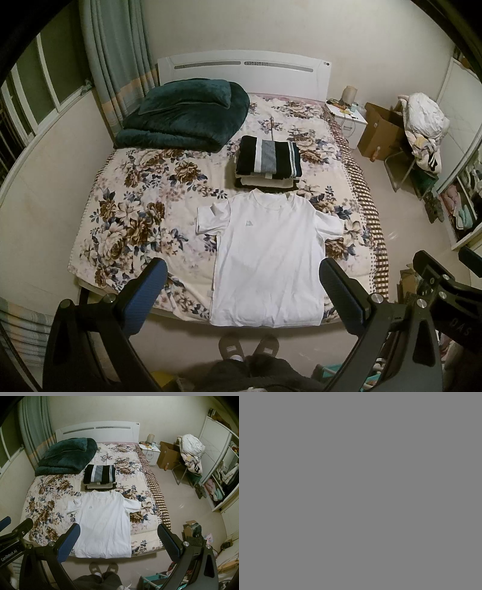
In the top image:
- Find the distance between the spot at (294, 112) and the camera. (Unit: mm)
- Close to 1403 mm.
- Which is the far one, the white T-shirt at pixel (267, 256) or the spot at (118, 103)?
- The spot at (118, 103), I'd say.
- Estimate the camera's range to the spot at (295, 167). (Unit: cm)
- 79.4 cm or so.
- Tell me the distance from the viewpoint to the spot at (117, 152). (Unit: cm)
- About 105.8 cm from the camera.
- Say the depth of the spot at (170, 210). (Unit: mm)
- 833 mm, roughly.
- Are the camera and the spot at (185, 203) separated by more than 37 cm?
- Yes.
